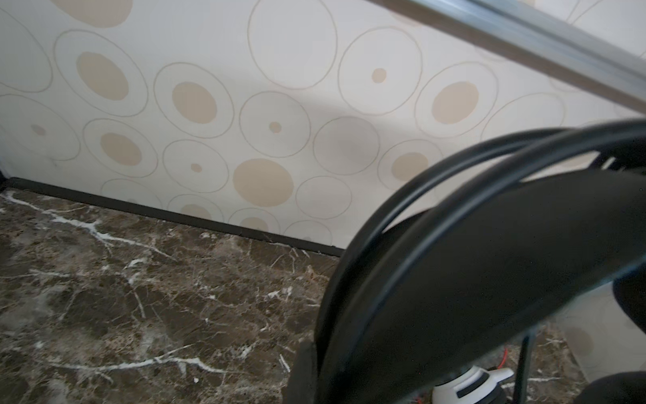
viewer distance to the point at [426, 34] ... 30.5 cm
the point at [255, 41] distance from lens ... 31.4 cm
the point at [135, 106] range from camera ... 37.1 cm
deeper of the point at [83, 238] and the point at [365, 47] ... the point at [83, 238]
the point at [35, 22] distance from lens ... 30.1 cm
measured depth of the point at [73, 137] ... 40.4 cm
